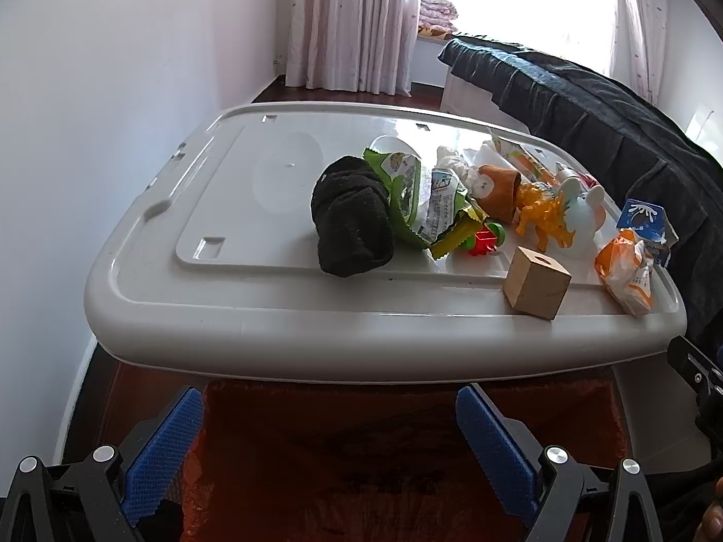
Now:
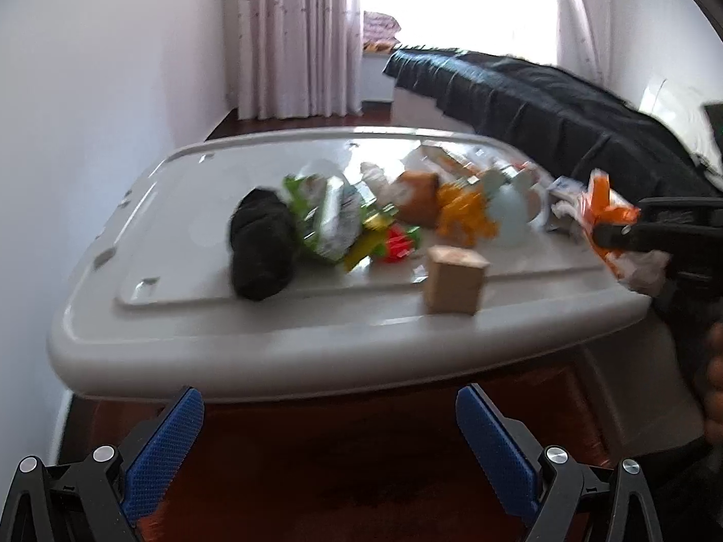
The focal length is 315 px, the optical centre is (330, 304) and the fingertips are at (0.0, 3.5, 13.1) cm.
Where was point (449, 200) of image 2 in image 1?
[529, 202]
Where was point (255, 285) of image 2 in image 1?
[350, 261]
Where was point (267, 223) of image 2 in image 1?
[365, 196]
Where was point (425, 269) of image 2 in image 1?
[504, 267]
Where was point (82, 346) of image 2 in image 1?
[131, 307]
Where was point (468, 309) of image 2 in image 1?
[548, 314]
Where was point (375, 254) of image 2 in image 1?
[462, 245]
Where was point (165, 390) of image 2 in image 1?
[224, 365]
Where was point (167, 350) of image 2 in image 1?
[234, 321]
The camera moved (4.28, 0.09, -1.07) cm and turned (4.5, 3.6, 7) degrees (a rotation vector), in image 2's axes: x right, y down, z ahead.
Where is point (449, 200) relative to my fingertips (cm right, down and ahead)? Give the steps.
Match in image 1: (529, 202)
Lens distortion: too large to triangulate
Depth by eye ≈ 25.3 cm
Right of the camera ≈ 10.4 cm
Down from the camera ≈ -9.1 cm
From the fingertips = (right, down, depth) - fingertips = (10.4, -9.1, 25.3) - (0.0, 3.5, 13.1) = (10.4, -12.6, 12.2) cm
If I closed now, would that point be between the fingertips? no
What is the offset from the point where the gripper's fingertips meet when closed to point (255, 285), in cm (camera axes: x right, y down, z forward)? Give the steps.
Match in image 1: (350, 261)
Lens distortion: small
Without the rotation = (350, 261) rotated by (-4.5, -3.6, -7) degrees = (326, 285)
Shift in x = 326 - 255 = 71 px
Pixels from centre = 326 - 330 = -4 px
Depth = (focal length · move right - pixels from centre · move ahead) / shift = (315 · 4.28 - (-4) · (-1.07)) / 71 = (1348.2 - 4.28) / 71 = 1343.92 / 71 = 18.9 cm
Right of the camera = (x - centre x) · depth / focal length = (255 - 330) · 18.9 / 315 = -4.5 cm
Down from the camera = (y - centre y) · depth / focal length = (285 - 304) · 18.9 / 315 = -1.1 cm
From the fingertips = (right, down, depth) - fingertips = (-4.5, -1.1, 18.9) - (0.0, 3.5, 13.1) = (-4.5, -4.6, 5.8) cm
If I closed now, would that point be between the fingertips? no
